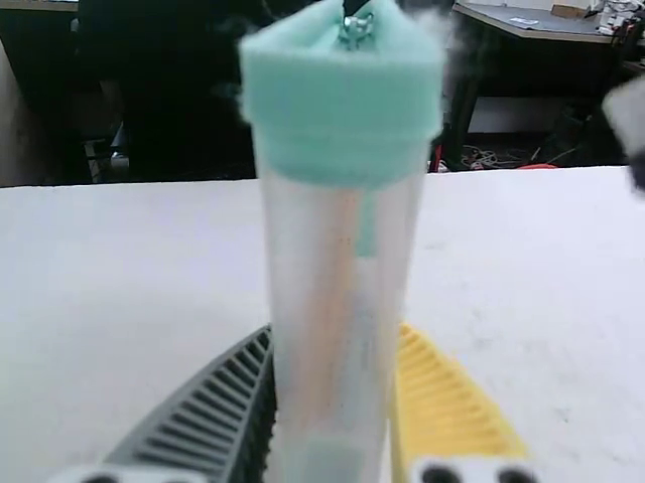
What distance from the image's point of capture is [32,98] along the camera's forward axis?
1.260 meters

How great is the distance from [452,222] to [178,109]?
1.364ft

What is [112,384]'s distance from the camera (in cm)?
26.3

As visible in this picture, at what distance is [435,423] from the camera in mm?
95

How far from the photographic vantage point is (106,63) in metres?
0.585

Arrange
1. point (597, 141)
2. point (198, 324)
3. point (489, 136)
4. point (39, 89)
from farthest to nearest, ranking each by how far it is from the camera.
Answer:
point (489, 136)
point (597, 141)
point (39, 89)
point (198, 324)

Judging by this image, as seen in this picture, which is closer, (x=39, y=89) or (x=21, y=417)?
(x=21, y=417)

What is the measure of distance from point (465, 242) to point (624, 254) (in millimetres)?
153

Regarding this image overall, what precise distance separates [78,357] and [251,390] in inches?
8.63

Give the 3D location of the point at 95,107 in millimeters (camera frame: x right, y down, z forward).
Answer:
(-701, -412, 1402)

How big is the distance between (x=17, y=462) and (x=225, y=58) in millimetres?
494

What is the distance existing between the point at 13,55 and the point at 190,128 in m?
0.842

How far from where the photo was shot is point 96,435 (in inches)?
9.37

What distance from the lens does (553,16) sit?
75.06 inches

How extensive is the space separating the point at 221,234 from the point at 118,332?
122 mm

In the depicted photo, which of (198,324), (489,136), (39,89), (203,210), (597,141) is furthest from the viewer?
(489,136)

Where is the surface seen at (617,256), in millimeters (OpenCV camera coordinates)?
(272, 14, 423)

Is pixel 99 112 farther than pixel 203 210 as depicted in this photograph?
Yes

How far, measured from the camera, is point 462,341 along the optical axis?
0.315 meters

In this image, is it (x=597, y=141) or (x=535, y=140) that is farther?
(x=535, y=140)

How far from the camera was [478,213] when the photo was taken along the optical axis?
45.7 centimetres

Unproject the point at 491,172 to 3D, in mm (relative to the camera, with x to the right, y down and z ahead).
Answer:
(197, -81, 538)

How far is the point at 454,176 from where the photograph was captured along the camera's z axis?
1.707 feet
